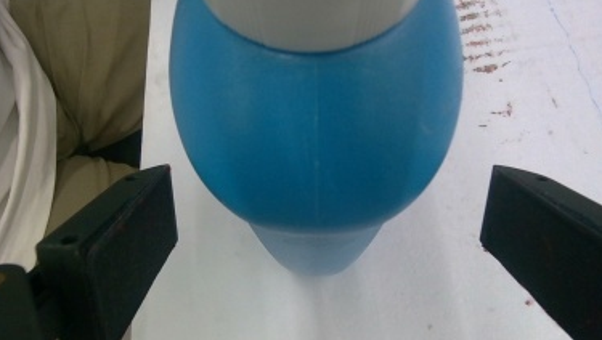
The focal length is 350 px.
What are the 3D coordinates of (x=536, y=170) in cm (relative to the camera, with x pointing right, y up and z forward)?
(14.6, 0.0, 21.7)

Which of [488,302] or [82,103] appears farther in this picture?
[82,103]

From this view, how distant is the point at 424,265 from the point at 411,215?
2.9cm

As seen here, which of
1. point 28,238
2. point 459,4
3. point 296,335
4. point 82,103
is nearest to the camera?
point 296,335

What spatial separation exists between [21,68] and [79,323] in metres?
0.366

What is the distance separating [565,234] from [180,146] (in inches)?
8.34

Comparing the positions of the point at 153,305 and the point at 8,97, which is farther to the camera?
the point at 8,97

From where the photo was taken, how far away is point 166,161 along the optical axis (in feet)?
0.749

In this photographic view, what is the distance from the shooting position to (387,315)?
0.640ft

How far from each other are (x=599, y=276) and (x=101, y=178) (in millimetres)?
385

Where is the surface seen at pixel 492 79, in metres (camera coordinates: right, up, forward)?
(0.131, 0.062, 0.238)

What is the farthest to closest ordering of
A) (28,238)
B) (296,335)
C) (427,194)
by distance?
1. (28,238)
2. (427,194)
3. (296,335)

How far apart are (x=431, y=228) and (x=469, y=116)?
0.081 m

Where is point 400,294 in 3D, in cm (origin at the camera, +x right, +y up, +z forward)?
(5.6, -7.0, 19.8)

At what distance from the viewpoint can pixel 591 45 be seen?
24.3 centimetres

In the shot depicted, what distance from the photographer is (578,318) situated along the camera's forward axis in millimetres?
68

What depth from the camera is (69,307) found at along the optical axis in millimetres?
61

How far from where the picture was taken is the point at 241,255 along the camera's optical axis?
208 mm

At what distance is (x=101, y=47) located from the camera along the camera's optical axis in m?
0.377

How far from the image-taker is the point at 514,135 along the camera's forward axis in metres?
0.225

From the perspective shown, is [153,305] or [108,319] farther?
[153,305]

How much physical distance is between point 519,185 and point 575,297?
0.025m

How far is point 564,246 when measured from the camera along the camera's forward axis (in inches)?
2.72
